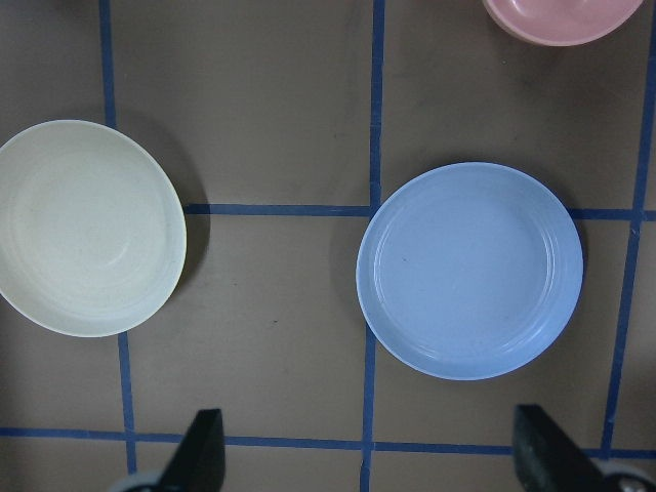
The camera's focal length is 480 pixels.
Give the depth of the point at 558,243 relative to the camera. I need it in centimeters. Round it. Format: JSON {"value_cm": 43}
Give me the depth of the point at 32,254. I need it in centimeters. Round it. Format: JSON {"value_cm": 46}
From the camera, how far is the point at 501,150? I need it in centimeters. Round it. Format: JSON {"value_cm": 43}
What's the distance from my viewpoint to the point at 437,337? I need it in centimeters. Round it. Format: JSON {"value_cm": 46}
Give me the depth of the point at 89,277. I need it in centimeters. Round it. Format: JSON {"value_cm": 46}
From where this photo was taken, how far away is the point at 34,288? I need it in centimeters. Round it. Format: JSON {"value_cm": 46}
